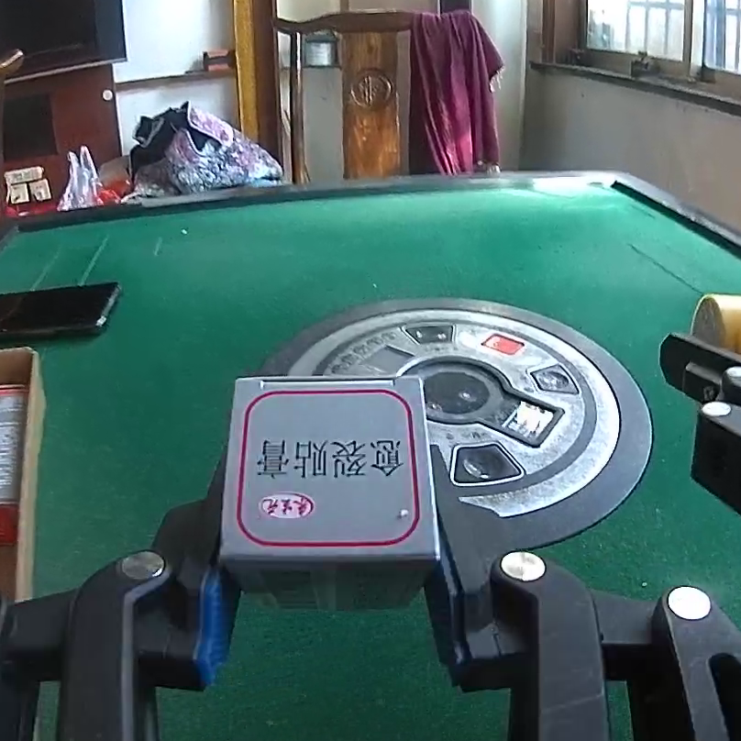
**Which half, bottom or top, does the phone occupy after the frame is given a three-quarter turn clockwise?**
Bottom.

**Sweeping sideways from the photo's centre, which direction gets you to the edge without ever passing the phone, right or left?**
Right.

